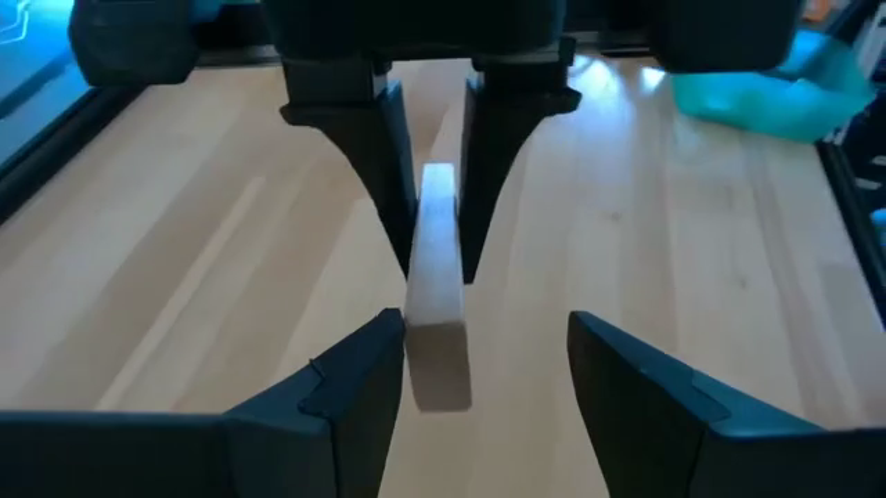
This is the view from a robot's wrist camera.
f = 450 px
Are my fingertips within 6 cm of the pale wood block at x=436, y=282?
Answer: yes
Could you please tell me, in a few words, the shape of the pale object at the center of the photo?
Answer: A long rectangular block
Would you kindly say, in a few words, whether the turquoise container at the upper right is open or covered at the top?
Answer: Open at the top
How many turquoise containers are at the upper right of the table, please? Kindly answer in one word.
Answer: One
